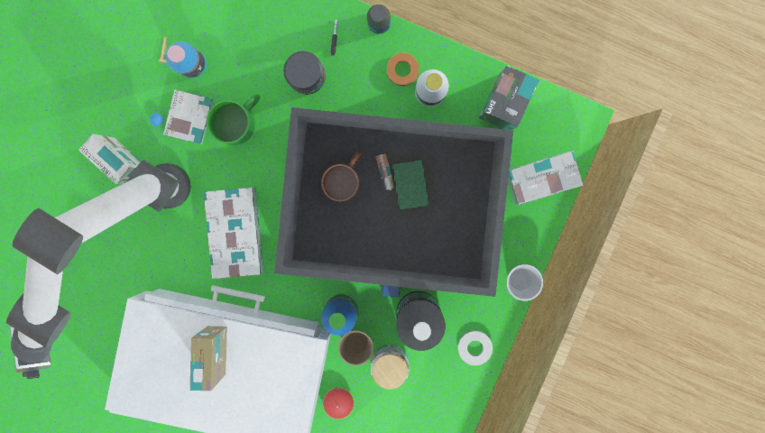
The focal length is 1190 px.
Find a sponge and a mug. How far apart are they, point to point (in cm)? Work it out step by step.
Sponge: pixel (410, 184), depth ≈ 231.0 cm
Mug: pixel (341, 180), depth ≈ 233.9 cm
Gap in the image plane ≈ 13.7 cm
Depth gap = 233.9 − 231.0 = 2.9 cm
Straight-line distance = √(gap in the image plane² + depth gap²) = √(13.7² + 2.9²) = 14.0 cm
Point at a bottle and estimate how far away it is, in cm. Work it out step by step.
Location: (185, 59)
Edge pixels: (177, 71), (193, 47)
Apparent size = √((193 − 177)² + (71 − 47)²) = 29 px
Physical size ≈ 5.4 cm
Depth = focal length × physical size ÷ apparent size = 1190 × 5.4 ÷ 29 = 221.6 cm
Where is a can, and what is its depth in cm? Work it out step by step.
Location: (304, 72)
Edge pixels: (289, 57), (320, 88)
Apparent size = √((320 − 289)² + (88 − 57)²) = 44 px
Physical size ≈ 8.3 cm
Depth = focal length × physical size ÷ apparent size = 1190 × 8.3 ÷ 44 = 224.5 cm
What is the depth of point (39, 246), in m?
1.67
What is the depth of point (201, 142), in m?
2.33
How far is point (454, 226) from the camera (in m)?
2.34
